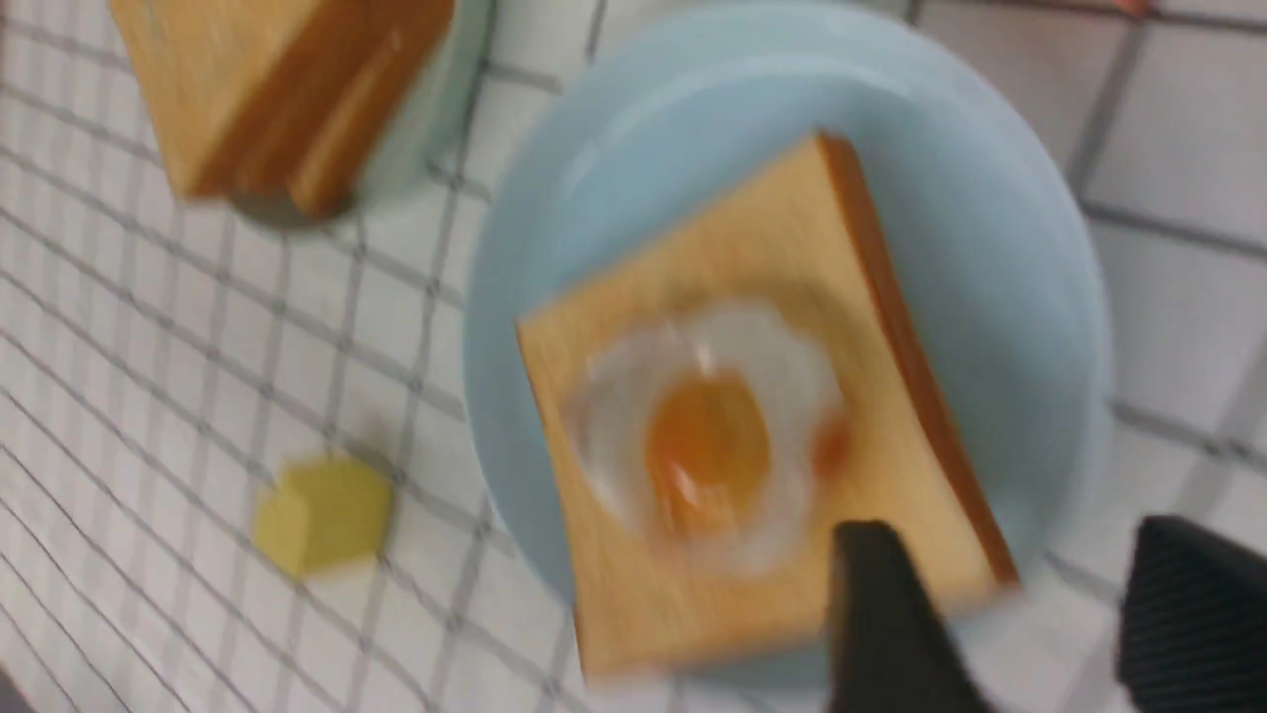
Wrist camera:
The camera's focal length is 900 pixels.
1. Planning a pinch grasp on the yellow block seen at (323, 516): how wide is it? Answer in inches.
2.2 inches
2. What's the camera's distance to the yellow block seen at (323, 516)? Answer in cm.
34.5 centimeters
